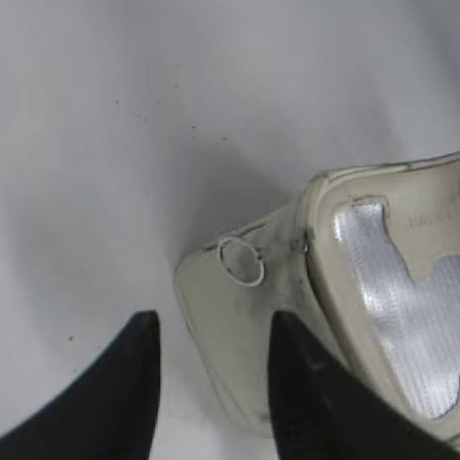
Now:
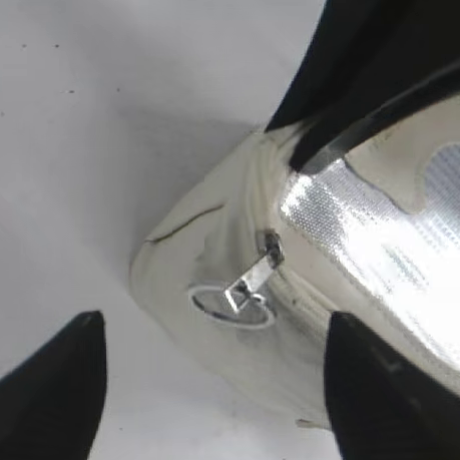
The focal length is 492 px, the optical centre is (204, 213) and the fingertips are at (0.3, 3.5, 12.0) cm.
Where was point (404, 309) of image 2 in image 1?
[389, 344]
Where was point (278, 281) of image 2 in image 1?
[300, 264]
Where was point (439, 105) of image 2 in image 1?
out of view
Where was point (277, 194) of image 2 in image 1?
[325, 212]
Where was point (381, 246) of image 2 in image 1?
[386, 291]
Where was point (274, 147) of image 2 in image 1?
[327, 179]
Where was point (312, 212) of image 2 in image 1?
[351, 242]
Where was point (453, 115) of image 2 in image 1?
out of view
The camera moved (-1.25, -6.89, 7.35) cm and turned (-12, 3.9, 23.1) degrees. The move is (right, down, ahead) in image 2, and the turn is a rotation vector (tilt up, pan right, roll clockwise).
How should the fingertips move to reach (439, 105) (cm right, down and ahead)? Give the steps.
Same point in image 1: out of view, so can't triangulate
Estimated depth: about 21.7 cm
Right of the camera = (x - centre x) * depth / focal length = (439 - 204) * 21.7 / 492 = 10.4 cm
Down from the camera = (y - centre y) * depth / focal length = (105 - 213) * 21.7 / 492 = -4.8 cm
Offset = (right, down, depth) - fingertips = (10.4, -4.8, 21.7) - (0.3, 3.5, 12.0) = (10.1, -8.3, 9.7) cm
Is that point where the fingertips would close? no
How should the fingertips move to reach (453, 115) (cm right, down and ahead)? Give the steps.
Same point in image 1: out of view, so can't triangulate
Estimated depth: about 21.9 cm
Right of the camera = (x - centre x) * depth / focal length = (453 - 204) * 21.9 / 492 = 11.1 cm
Down from the camera = (y - centre y) * depth / focal length = (115 - 213) * 21.9 / 492 = -4.4 cm
Offset = (right, down, depth) - fingertips = (11.1, -4.4, 21.9) - (0.3, 3.5, 12.0) = (10.8, -7.9, 9.9) cm
Is that point where the fingertips would close? no
